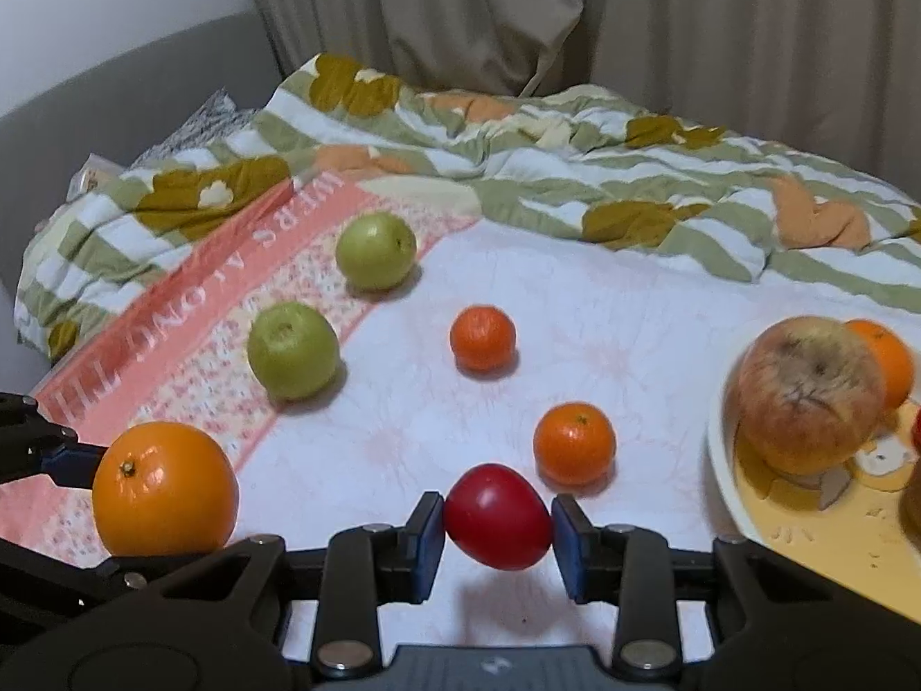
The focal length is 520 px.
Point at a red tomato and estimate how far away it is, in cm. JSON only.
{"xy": [494, 514], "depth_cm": 13.4}
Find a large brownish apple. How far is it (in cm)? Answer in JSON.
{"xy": [809, 386], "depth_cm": 18.5}
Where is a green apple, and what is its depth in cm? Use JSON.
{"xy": [290, 345], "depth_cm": 26.0}
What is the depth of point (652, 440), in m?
0.250
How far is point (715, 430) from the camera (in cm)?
21.0
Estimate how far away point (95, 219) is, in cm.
75.0
